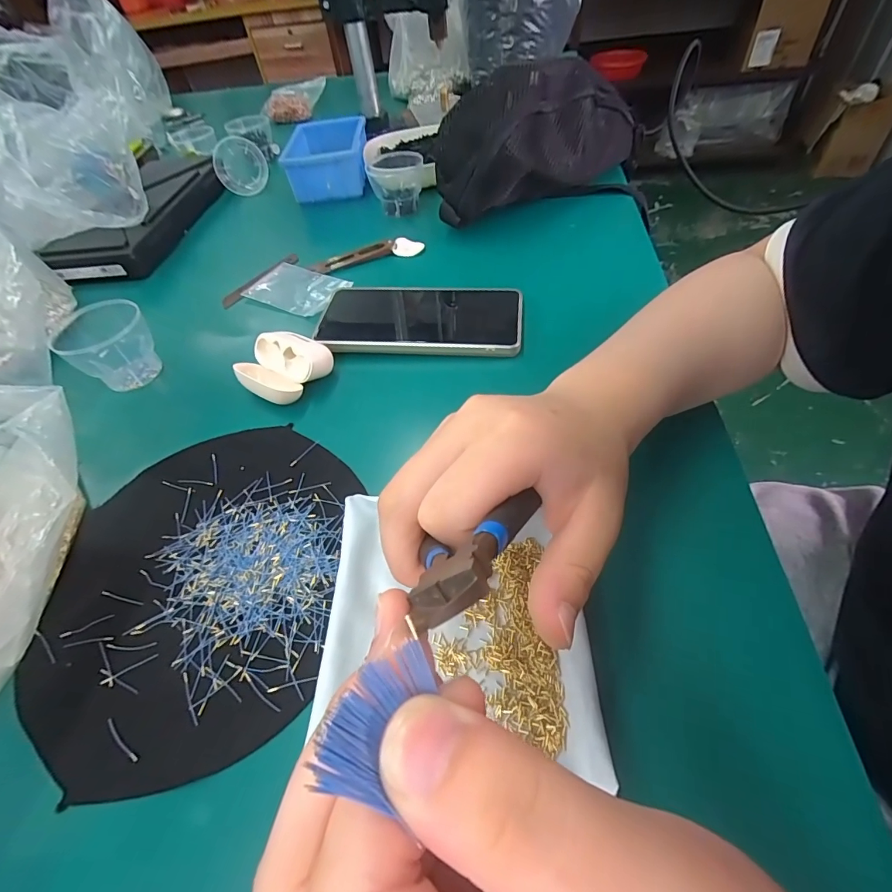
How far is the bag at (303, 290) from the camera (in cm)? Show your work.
Opposite edges: (241, 295), (352, 283)
Actual size ≈ 10.6 cm
Apparent size = √((352 - 241)² + (295 - 283)²) = 112 px
Focal length ≈ 430 px
Distance from the camera = focal length · actual size / apparent size = 430 · 10.6 / 112 = 40.7 cm
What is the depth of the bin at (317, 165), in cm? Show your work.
Opposite edges: (322, 120), (322, 202)
Actual size ≈ 10.6 cm
Apparent size = 202 - 120 = 82 px
Distance from the camera = focal length · actual size / apparent size = 430 · 10.6 / 82 = 55.6 cm
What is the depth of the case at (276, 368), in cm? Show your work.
Opposite edges: (308, 338), (257, 396)
Actual size ≈ 5.8 cm
Apparent size = √((308 - 257)² + (396 - 338)²) = 77 px
Distance from the camera = focal length · actual size / apparent size = 430 · 5.8 / 77 = 32.4 cm
